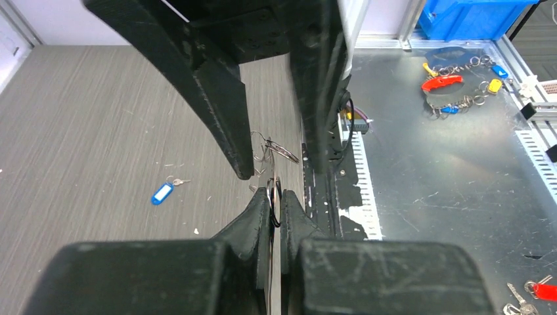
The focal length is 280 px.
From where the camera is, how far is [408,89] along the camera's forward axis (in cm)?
67.5

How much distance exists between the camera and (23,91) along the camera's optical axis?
669mm

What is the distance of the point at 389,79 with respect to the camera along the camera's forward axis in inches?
27.38

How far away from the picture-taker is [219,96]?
0.499 ft

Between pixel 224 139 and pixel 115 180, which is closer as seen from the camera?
pixel 224 139

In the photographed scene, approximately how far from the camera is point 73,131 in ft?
1.987

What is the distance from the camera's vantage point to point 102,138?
0.596 m

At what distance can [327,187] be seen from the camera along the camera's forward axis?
53.6cm

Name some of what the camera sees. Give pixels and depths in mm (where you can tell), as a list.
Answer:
- blue key [161, 193]: 525 mm
- keyring [281, 149]

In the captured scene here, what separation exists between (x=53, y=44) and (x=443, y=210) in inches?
40.63

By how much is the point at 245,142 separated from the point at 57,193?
53.8cm

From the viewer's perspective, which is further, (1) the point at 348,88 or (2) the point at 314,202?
(1) the point at 348,88

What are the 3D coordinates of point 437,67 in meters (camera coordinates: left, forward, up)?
(-0.403, 0.715, 0.234)

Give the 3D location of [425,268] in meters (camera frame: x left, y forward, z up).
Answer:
(-0.017, 0.032, -0.013)

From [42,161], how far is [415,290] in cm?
72.5

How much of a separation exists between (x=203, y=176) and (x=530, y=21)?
3036mm

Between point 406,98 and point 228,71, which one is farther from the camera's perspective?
point 406,98

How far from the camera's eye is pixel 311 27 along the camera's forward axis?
0.371 ft
